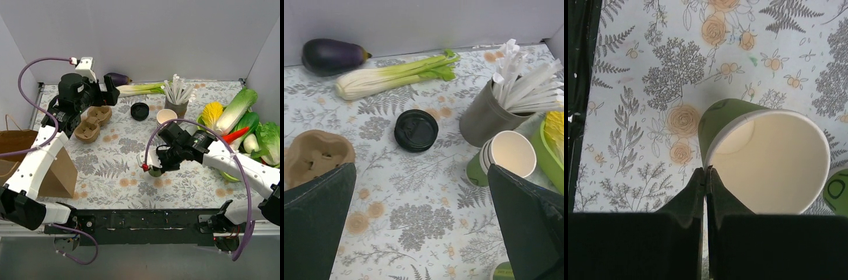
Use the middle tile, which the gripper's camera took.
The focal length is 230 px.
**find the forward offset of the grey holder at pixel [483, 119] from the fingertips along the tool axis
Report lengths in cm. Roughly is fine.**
25 centimetres from the fingertips.

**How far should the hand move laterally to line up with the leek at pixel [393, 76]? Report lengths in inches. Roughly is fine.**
Probably 3 inches left.

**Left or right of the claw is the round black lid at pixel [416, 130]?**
The round black lid at pixel [416, 130]? left.

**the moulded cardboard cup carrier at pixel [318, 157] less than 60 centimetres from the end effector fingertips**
yep

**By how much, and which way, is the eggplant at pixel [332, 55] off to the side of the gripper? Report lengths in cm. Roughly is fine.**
Probably 19 centimetres left.

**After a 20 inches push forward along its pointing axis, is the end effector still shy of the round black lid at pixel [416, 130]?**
nope

